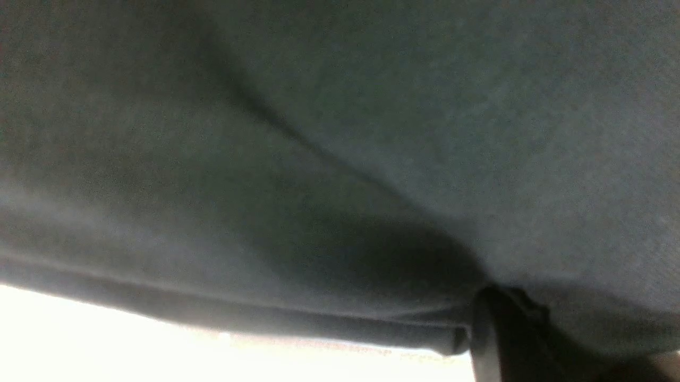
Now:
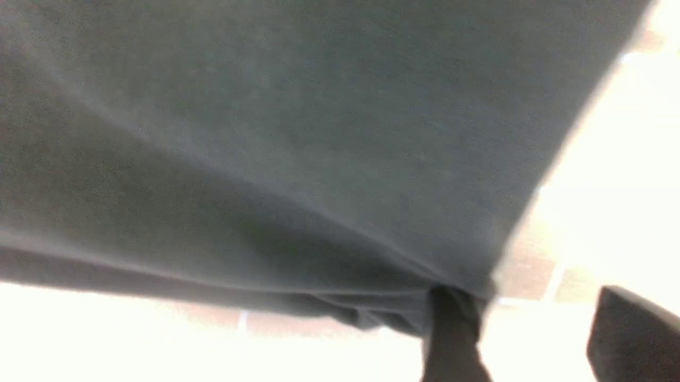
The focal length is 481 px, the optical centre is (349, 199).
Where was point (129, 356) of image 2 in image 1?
out of view
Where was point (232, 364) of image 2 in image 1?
out of view
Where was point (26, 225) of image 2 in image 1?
out of view
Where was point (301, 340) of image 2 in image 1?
out of view
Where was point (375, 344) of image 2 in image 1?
out of view
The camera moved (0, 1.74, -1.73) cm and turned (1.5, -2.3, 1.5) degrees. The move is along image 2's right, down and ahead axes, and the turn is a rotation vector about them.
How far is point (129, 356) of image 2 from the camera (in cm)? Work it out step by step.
Match in image 1: out of view, so can't triangulate
Depth by eye: about 17.0 cm
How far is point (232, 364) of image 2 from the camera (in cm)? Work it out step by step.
Match in image 1: out of view, so can't triangulate
Depth by eye: about 17.2 cm
